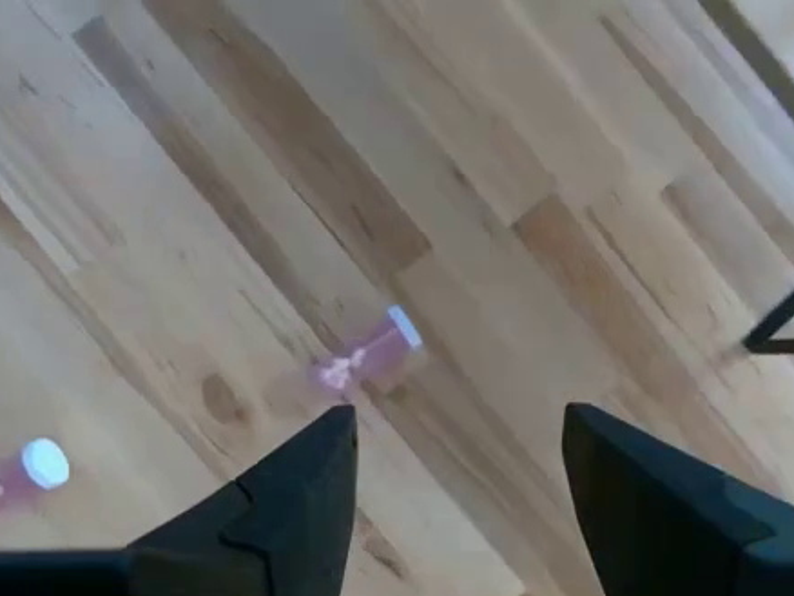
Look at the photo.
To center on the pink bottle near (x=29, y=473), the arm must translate left.
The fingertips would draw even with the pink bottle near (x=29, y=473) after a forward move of 164 millimetres.
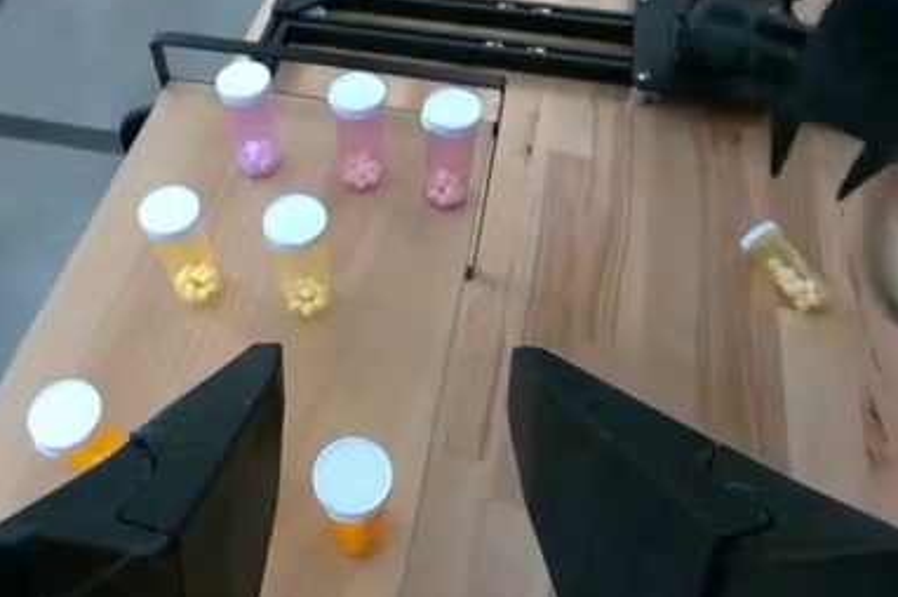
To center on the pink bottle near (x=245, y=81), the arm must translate left.
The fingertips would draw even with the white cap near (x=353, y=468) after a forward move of 117 millimetres.
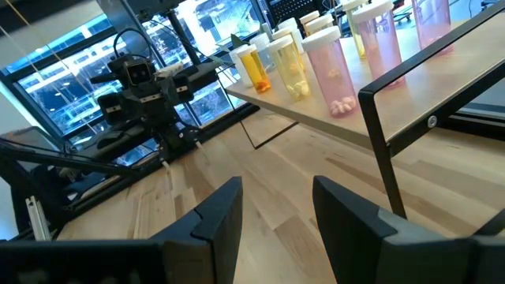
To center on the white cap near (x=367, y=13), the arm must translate right.
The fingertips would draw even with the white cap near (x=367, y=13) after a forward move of 126 millimetres.
